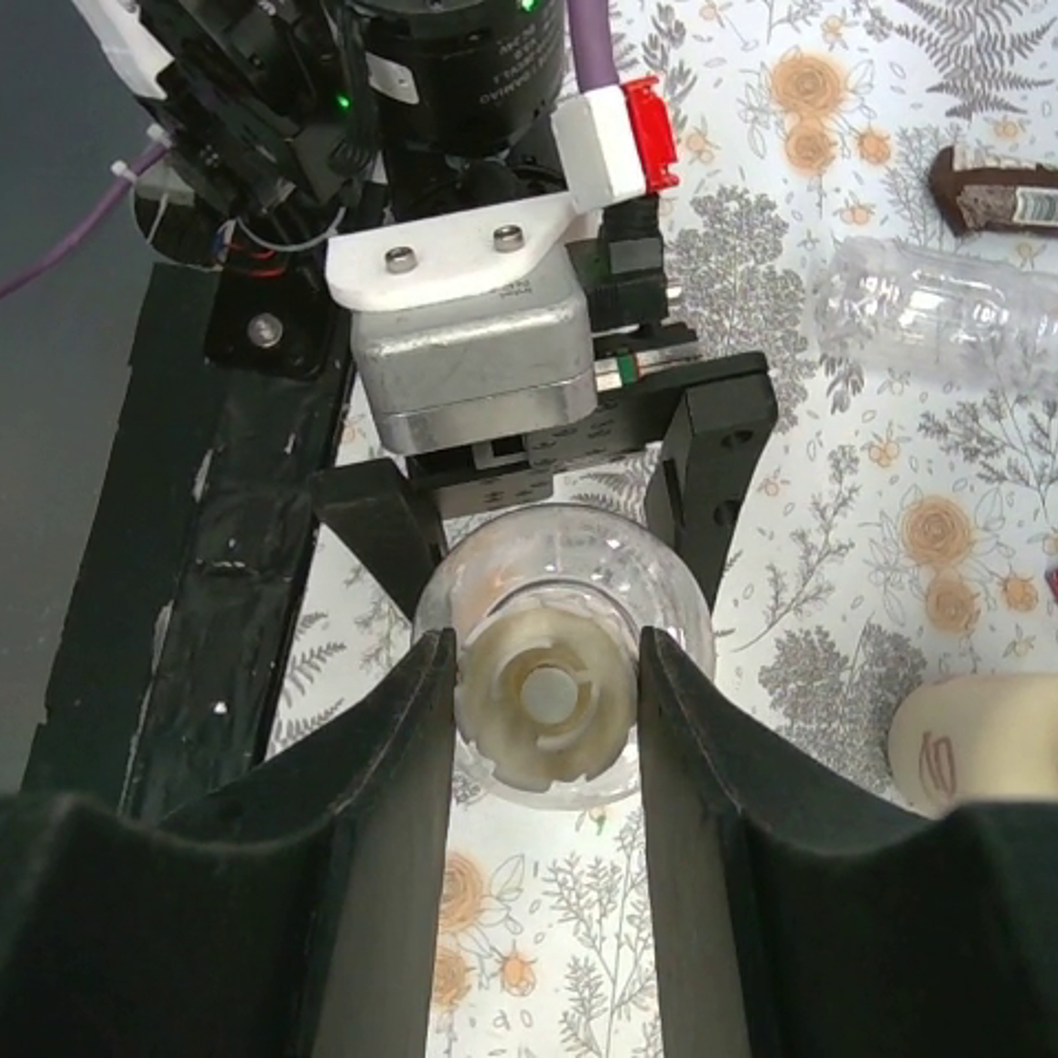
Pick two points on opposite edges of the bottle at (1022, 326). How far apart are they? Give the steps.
Physical size ≈ 6.0 cm
Edges: (1011, 388), (1033, 273)
Size in pixels = √((1033 − 1011)² + (388 − 273)²) = 117 px
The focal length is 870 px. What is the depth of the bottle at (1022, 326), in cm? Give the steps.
Depth = focal length × physical size / size in pixels = 870 × 6.0 / 117 = 44.6 cm
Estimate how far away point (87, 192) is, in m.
0.512
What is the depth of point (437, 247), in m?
0.159
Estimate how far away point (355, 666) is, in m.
0.466
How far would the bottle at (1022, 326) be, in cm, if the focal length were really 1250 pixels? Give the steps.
Depth = focal length × physical size / size in pixels = 1250 × 6.0 / 117 = 64.1 cm
